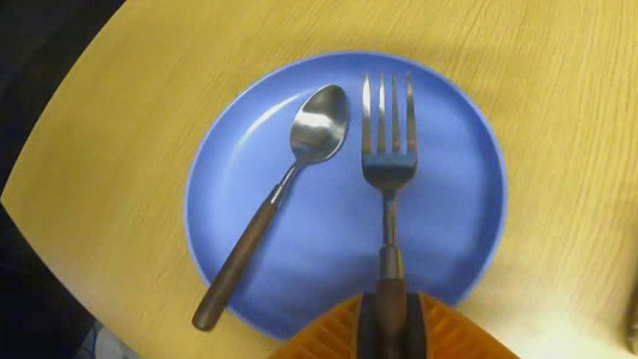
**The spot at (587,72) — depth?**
approx. 22.1 cm

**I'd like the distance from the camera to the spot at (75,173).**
approx. 34.0 cm

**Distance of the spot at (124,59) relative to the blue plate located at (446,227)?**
approx. 38.1 cm

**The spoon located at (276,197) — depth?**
approx. 24.3 cm

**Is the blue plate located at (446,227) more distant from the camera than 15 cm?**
yes

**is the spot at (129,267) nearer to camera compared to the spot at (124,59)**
yes

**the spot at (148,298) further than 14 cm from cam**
yes

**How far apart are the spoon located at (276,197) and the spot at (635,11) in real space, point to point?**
approx. 33.8 cm

